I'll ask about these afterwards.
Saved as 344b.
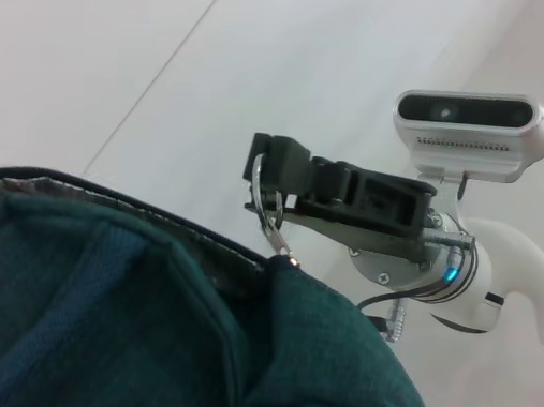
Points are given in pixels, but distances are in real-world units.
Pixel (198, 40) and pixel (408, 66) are 0.607 m apart.
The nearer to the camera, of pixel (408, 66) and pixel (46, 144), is pixel (46, 144).
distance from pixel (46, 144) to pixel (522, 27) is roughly 1.295 m
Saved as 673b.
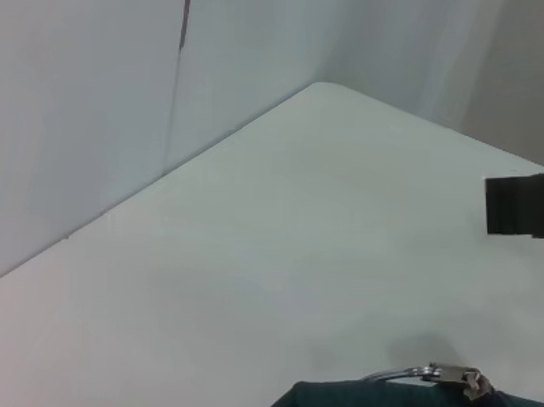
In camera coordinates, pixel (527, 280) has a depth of 0.595 m.
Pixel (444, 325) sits 0.536 m from the camera.
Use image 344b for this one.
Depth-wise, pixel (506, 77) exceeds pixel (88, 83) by 0.998 m.
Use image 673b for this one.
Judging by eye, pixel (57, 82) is 0.457 m from the camera.
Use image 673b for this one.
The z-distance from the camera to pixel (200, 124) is 0.628 m.
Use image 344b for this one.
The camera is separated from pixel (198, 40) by 0.644 m.
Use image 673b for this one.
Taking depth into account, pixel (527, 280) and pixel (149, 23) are 0.322 m apart.
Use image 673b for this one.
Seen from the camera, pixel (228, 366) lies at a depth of 0.471 m.
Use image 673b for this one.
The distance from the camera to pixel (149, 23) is 0.506 m.
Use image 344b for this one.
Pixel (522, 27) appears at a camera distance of 1.539 m.
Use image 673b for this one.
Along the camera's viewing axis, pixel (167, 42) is 0.535 m out.
